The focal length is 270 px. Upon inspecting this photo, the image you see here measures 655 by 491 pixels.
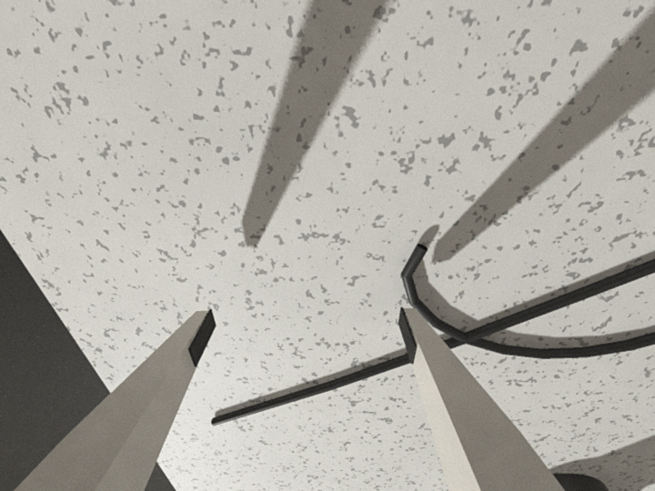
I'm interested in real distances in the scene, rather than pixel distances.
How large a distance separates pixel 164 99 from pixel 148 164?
1.07 inches

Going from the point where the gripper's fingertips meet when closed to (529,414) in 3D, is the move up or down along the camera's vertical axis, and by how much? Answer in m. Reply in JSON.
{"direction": "down", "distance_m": 0.080}

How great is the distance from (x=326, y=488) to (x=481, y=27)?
0.336 meters

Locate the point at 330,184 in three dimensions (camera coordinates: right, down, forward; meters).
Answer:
(0.001, -0.026, 0.114)

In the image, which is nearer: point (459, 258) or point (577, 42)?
point (577, 42)

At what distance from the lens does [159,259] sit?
13.5cm

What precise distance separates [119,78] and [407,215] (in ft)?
0.400

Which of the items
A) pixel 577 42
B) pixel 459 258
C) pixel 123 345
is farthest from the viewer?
pixel 123 345

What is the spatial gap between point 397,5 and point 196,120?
8.0cm

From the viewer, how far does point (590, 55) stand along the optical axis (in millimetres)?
90

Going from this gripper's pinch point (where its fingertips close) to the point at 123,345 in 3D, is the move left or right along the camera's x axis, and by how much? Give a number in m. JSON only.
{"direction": "left", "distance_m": 0.115}

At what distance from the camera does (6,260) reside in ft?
3.195

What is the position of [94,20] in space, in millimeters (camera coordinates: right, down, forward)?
(-78, -75, 91)

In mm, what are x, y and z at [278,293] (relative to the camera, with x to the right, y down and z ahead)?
(-26, 25, 142)

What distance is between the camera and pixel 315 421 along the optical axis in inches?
7.73

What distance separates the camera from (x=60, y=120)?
10.6cm

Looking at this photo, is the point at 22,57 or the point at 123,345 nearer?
the point at 22,57

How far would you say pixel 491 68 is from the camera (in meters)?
0.093

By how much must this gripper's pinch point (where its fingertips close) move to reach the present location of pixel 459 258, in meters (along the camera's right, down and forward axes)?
(0.072, -0.027, 0.001)

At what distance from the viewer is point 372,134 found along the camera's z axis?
104 mm

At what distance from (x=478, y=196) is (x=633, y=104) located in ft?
0.187

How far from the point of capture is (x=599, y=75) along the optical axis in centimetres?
9.3

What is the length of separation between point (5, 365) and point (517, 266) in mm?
2025

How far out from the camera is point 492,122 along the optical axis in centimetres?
10.0

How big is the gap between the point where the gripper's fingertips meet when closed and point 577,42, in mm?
141

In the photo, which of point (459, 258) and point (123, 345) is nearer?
point (459, 258)

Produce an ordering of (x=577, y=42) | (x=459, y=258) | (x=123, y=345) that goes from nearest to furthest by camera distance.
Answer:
(x=577, y=42)
(x=459, y=258)
(x=123, y=345)
